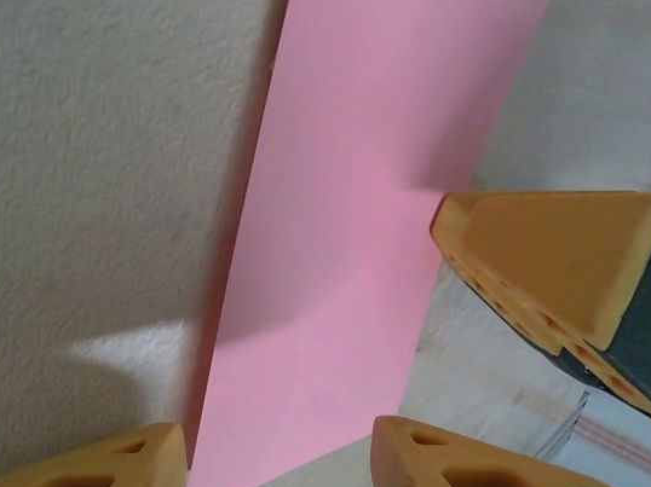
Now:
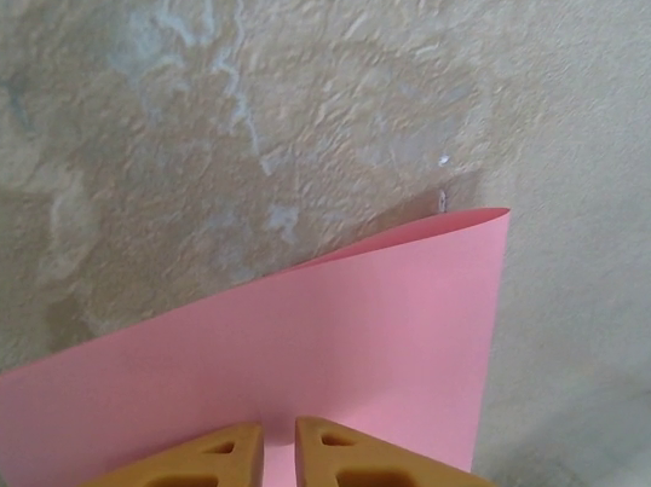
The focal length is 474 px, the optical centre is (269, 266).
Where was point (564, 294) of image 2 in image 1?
[528, 92]
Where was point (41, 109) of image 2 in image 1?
out of view
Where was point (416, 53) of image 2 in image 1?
out of view
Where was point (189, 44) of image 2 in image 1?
out of view
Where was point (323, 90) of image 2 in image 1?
out of view
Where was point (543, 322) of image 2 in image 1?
[514, 111]
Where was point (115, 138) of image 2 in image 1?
out of view
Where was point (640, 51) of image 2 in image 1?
out of view
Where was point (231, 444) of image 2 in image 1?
on the gripper
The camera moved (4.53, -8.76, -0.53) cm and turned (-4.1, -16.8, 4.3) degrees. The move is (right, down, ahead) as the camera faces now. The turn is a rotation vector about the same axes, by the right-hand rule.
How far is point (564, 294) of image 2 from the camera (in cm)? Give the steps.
Match in image 1: (528, 92)
Lens distortion: small
Corrected for the turn = (528, 92) rotated by (4.1, 16.8, -4.3) degrees = (745, -29)
Disparity in y = -29 − 294 = -323 px
Pixels from centre = -29 − 266 = -295 px
Depth = (focal length × move down − pixels from centre × move ahead) ÷ disparity = (474 × (-8.76) − (-295) × (-0.53)) ÷ (-323) = (-4152.24 − 156.35) ÷ (-323) = -4308.59 ÷ (-323) = 13.3 cm
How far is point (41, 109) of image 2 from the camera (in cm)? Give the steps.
Match in image 1: out of view, so can't triangulate
Estimated depth ≈ 5.5 cm
